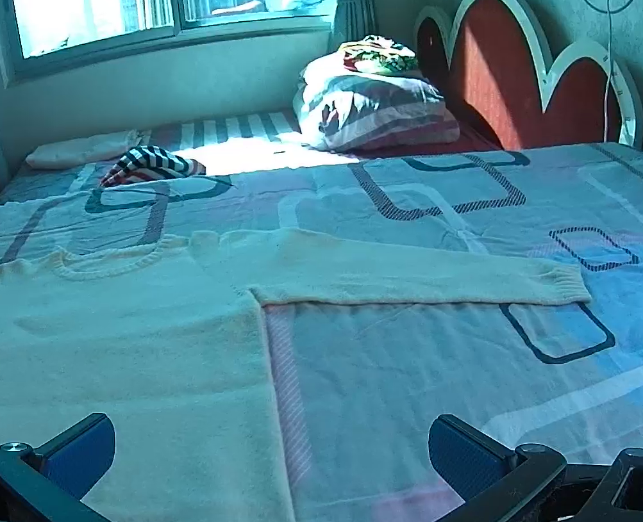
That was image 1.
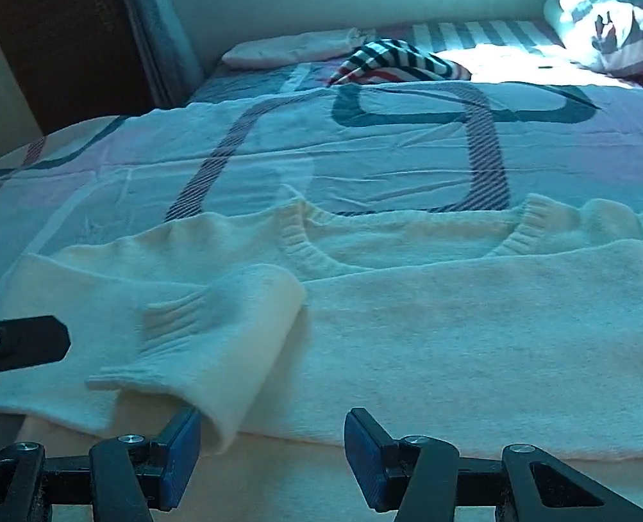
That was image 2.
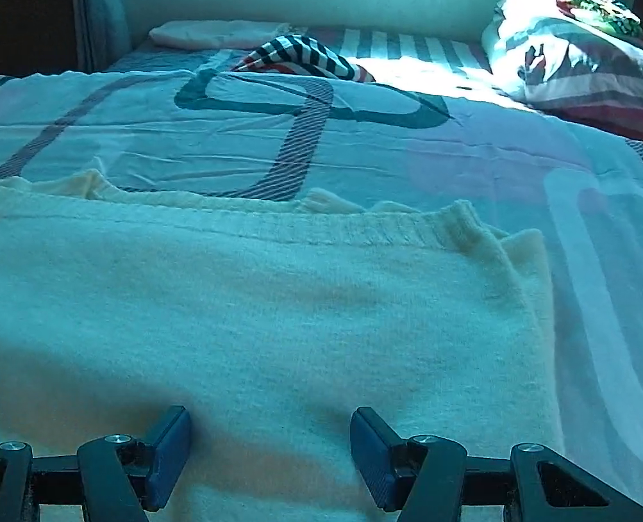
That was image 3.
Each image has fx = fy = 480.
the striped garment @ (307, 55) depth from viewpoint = 89cm
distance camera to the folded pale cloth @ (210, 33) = 158cm
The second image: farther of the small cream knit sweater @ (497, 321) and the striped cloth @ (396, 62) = The striped cloth
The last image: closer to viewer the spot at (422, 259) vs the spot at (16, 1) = The spot at (422, 259)
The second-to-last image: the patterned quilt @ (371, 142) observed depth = 39cm
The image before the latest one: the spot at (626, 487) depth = 14cm
